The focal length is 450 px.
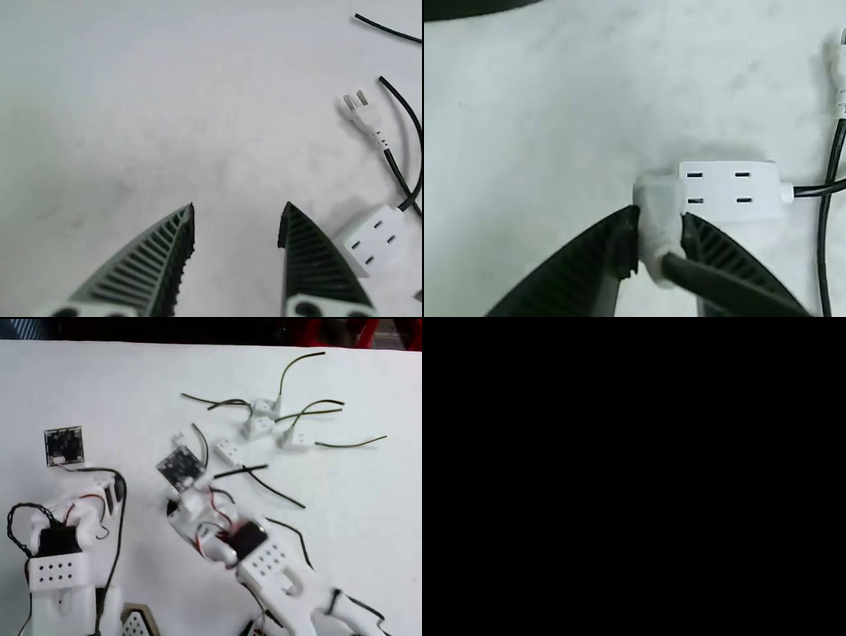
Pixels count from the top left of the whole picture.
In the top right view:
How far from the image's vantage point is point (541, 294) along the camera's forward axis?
0.097 meters

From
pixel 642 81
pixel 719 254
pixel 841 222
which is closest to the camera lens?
pixel 719 254

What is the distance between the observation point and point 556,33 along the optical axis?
10.16 inches

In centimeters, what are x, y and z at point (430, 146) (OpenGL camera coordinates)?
(-10.3, 0.6, -23.7)

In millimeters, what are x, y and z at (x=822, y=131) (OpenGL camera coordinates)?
(99, 14, -232)

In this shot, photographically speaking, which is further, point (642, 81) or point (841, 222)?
point (642, 81)

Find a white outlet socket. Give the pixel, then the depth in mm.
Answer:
(733, 187), 204 mm

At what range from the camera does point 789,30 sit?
0.254 m

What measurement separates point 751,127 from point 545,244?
12.0 cm

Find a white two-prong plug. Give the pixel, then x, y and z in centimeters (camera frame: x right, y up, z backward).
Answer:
(659, 212), at (0.7, -1.5, -12.6)

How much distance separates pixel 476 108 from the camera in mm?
243

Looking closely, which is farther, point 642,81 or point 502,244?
point 642,81

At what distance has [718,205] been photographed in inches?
7.96

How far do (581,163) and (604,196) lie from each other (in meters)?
0.022

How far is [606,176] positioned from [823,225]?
109 mm

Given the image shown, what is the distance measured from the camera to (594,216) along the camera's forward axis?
22.2 cm

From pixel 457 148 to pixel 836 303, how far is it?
0.199 meters

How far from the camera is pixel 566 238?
219 millimetres

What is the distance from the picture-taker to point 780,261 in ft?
0.695
